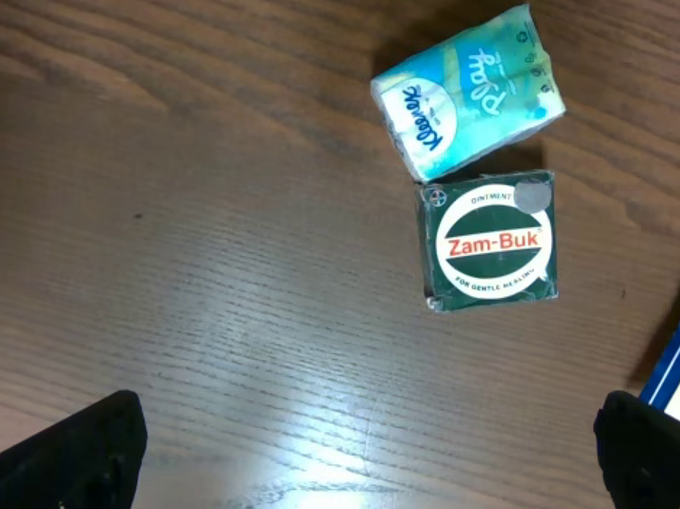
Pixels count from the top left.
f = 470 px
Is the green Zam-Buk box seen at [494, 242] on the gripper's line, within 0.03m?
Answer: No.
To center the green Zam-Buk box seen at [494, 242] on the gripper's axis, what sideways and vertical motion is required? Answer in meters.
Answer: To center the green Zam-Buk box seen at [494, 242] on the tool axis, the gripper moves 0.061m to the right and 0.021m down.
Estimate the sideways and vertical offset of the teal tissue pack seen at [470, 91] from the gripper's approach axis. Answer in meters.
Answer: In the gripper frame, pointing the fingers straight at the teal tissue pack seen at [470, 91] calls for a shift of 0.045m to the right and 0.046m up.
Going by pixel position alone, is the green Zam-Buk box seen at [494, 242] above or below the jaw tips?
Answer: The green Zam-Buk box seen at [494, 242] appears above the jaw tips in the photo.
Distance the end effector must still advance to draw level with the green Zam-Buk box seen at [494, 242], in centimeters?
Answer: 13.3cm more.
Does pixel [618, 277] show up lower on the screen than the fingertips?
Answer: No.
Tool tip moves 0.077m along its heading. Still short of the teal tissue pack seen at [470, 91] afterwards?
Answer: Yes.
